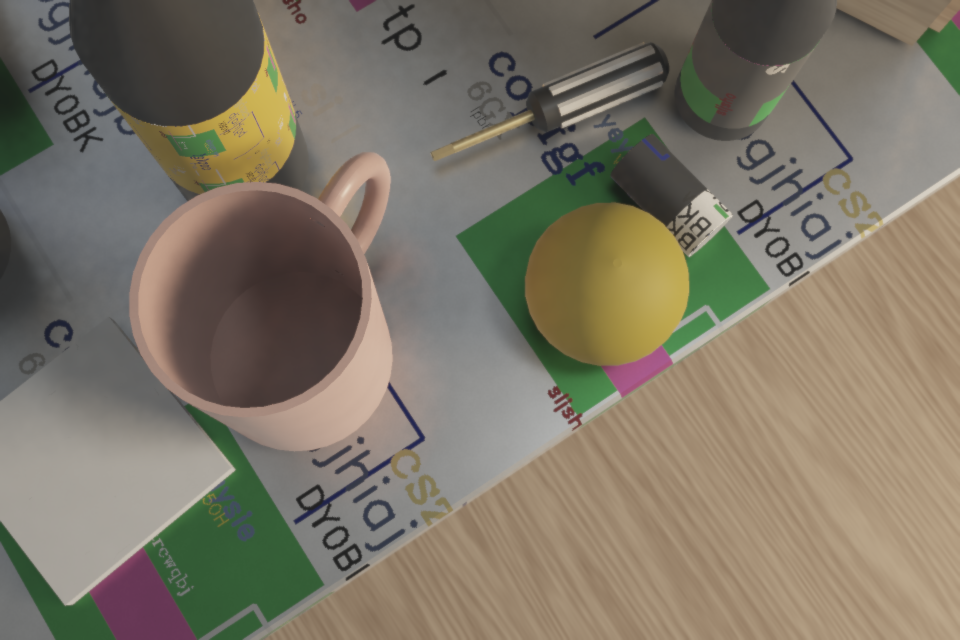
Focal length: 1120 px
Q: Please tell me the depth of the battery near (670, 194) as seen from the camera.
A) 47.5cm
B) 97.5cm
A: A) 47.5cm
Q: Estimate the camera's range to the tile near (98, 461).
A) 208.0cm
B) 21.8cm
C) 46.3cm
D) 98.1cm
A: C) 46.3cm
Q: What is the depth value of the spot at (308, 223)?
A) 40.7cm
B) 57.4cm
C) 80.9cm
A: A) 40.7cm
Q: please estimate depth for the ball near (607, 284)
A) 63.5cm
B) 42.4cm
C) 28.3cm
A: B) 42.4cm
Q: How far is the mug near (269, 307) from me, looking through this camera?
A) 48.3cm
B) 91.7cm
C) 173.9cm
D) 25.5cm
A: A) 48.3cm
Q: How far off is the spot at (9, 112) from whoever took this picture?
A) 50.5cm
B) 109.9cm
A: A) 50.5cm
